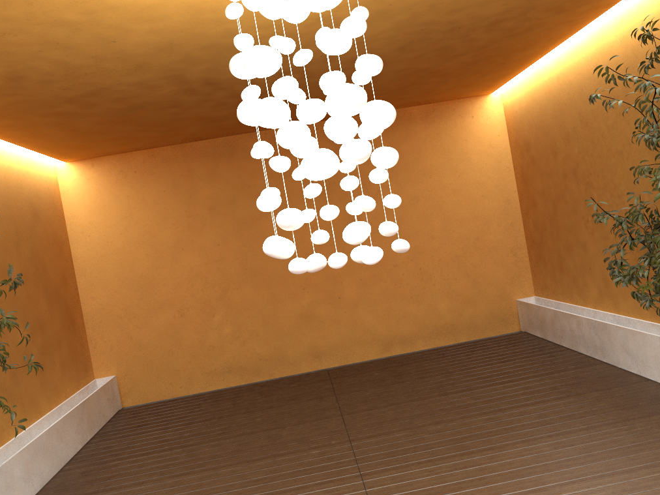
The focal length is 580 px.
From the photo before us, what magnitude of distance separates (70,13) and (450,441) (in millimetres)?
3616

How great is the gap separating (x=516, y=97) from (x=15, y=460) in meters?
6.20

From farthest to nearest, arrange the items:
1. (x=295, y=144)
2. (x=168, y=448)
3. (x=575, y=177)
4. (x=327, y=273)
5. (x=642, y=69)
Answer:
(x=327, y=273), (x=575, y=177), (x=168, y=448), (x=642, y=69), (x=295, y=144)

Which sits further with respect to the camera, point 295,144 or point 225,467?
point 225,467

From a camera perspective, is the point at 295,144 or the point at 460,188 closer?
the point at 295,144

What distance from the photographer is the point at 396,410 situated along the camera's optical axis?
16.5ft

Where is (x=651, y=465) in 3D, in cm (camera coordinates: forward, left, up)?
(329, -183, -124)

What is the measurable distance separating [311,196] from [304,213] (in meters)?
0.19

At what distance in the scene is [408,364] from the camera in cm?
657

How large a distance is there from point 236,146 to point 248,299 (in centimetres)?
187

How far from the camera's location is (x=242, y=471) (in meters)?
4.27

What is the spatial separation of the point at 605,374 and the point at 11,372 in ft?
16.9

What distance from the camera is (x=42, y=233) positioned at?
6.14 meters

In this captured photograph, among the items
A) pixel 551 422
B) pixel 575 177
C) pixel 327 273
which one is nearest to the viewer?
pixel 551 422

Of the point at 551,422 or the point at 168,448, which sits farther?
the point at 168,448

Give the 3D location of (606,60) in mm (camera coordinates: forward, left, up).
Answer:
(4961, -2372, 1602)

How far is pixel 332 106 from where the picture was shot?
2042mm

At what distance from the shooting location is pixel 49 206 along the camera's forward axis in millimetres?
6481

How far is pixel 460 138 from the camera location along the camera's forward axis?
284 inches

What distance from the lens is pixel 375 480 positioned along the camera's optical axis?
3.73m

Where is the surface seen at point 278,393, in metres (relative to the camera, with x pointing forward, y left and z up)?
(6.29, 0.56, -1.59)

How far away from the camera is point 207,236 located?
6.99m

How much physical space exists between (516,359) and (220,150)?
13.6 ft
